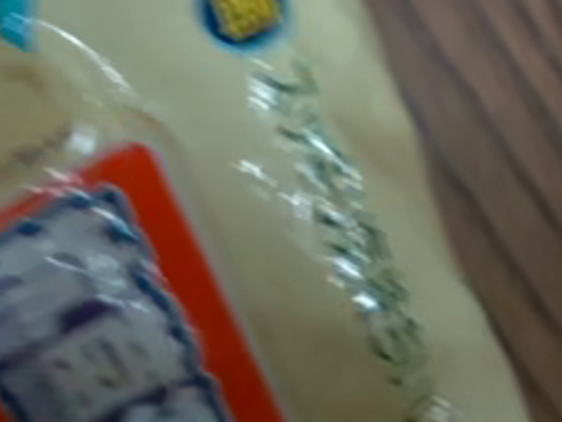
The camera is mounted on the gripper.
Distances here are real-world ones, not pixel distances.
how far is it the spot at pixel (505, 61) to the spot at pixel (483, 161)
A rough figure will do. 18 millimeters
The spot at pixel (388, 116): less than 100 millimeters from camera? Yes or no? no
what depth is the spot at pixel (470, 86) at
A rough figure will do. 151 millimeters
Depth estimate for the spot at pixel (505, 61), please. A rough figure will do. 151 millimeters
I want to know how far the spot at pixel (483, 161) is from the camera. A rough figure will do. 153 millimeters
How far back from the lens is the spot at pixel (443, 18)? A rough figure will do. 148 millimeters
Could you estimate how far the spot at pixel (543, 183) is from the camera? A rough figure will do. 156 millimeters
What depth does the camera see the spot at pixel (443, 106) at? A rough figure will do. 150 millimeters
